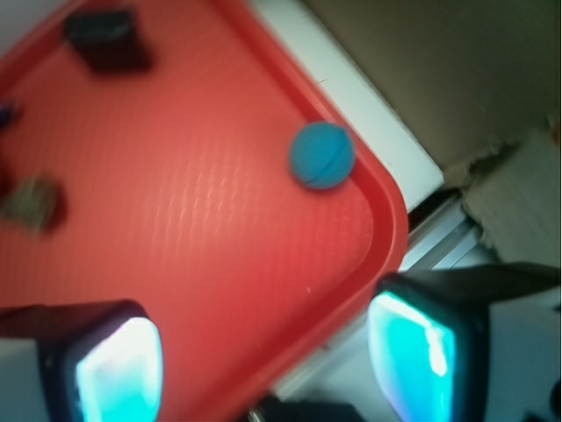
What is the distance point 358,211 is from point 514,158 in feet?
0.391

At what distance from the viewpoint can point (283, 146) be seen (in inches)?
8.07

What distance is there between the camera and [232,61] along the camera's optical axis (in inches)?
8.25

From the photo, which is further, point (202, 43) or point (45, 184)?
point (202, 43)

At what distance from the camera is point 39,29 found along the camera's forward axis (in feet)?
0.644

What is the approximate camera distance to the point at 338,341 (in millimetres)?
190

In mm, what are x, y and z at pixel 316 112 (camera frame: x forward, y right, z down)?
(196, 34, -69)

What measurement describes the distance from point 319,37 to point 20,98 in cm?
23.3

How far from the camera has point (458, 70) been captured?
0.500ft

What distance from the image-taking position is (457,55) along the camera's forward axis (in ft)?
0.485

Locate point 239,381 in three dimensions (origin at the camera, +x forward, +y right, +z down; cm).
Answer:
(18.0, -1.8, 10.6)

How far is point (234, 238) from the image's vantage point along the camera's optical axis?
0.197 meters

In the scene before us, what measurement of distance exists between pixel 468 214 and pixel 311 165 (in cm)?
11.7

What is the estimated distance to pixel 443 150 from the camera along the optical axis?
0.646 ft

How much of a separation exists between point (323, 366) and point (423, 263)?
0.317 feet

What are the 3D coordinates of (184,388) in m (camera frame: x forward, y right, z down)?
(0.186, -0.054, 0.114)

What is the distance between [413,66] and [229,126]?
0.126m

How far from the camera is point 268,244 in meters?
0.198

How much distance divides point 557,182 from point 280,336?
0.245 m
